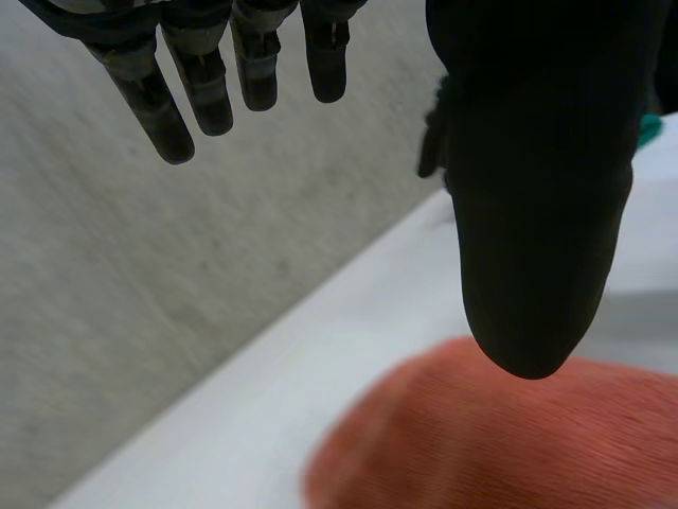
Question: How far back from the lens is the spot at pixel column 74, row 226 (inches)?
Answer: The camera is 23.1 inches from the spot at pixel column 74, row 226.

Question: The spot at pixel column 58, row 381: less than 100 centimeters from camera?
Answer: Yes

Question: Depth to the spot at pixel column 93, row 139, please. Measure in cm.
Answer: Around 60.4 centimeters.

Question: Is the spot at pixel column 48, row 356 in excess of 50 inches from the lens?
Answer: No

